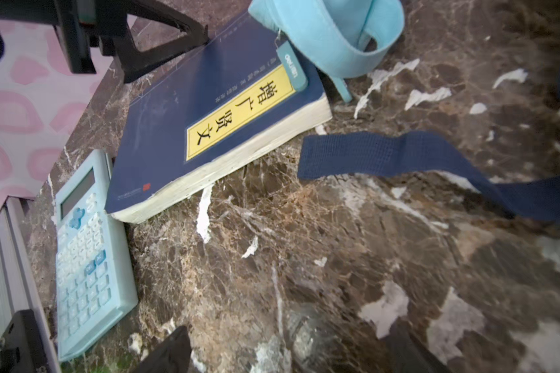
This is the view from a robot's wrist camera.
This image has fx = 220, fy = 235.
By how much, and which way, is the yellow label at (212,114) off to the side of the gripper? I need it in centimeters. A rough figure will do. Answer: 5 centimeters to the left
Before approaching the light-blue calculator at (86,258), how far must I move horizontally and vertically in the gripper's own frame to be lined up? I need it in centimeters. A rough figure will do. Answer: 17 centimeters to the left, 4 centimeters down
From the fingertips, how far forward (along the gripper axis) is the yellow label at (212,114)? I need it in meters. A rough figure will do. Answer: 0.11 meters
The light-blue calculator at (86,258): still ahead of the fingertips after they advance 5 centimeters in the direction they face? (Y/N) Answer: Y
